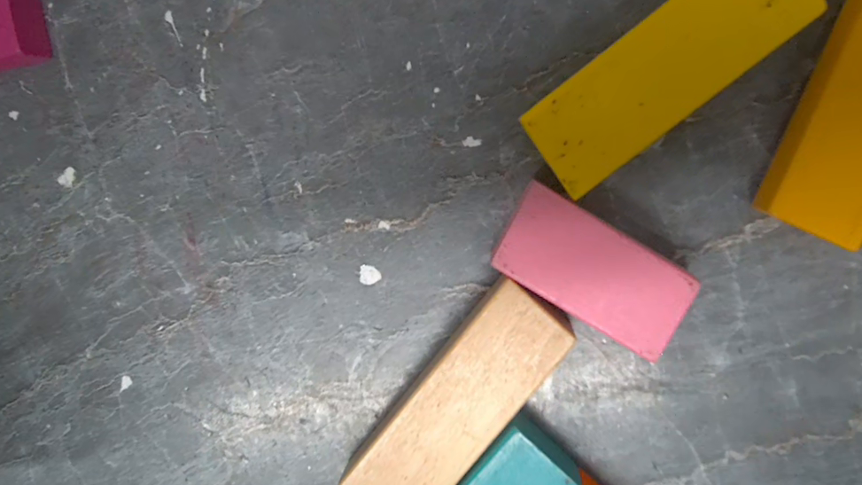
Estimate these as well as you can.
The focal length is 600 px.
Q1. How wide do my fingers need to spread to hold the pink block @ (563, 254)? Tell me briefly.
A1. Edge to edge, the pink block @ (563, 254) spans 1.1 in.

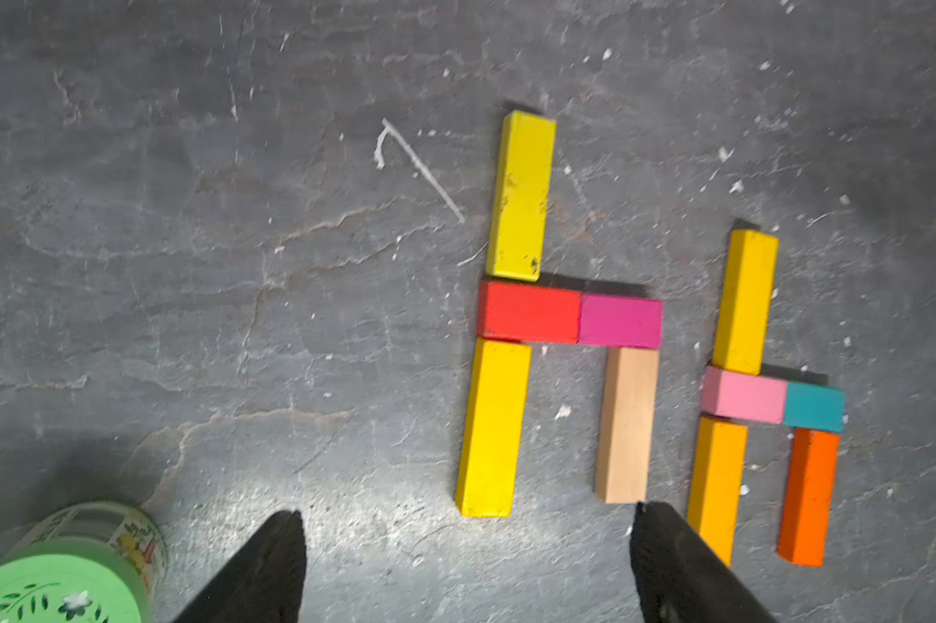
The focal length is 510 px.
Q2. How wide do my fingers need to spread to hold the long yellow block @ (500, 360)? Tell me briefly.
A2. Edge to edge, the long yellow block @ (500, 360) spans 1.2 in.

